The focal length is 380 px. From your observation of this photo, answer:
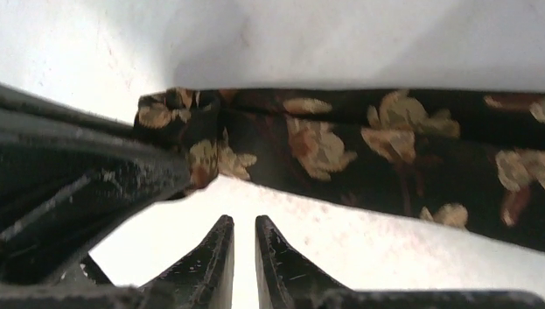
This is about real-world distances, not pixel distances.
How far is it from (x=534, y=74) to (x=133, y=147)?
13.1cm

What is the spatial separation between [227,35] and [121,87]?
74 mm

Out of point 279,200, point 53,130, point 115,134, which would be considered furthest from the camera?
point 279,200

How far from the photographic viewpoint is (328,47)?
0.492 feet

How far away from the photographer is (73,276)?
280 mm

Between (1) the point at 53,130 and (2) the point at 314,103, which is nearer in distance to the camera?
(1) the point at 53,130

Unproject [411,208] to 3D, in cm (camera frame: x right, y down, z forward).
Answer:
(5.0, 2.0, 13.9)

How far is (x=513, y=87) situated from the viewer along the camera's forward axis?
12.9 centimetres

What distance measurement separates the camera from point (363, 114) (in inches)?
5.76

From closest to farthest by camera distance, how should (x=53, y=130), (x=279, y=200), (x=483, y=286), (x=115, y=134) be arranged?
(x=53, y=130), (x=115, y=134), (x=483, y=286), (x=279, y=200)

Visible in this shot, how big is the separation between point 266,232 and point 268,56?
79 millimetres

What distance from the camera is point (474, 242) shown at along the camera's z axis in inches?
5.86

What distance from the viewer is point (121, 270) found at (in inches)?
10.07

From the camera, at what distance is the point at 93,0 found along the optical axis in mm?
193

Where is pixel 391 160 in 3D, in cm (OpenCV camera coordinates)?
(4.3, 0.2, 14.0)

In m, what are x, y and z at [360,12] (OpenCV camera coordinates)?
(0.031, -0.051, 0.142)

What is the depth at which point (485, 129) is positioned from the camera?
0.130 metres

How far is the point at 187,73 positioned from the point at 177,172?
0.207ft

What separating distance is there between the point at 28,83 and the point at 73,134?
0.168 metres

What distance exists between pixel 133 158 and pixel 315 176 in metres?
0.071

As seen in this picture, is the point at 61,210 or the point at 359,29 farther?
the point at 359,29

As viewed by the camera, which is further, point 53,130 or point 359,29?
point 359,29

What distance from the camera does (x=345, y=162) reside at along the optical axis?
147 mm
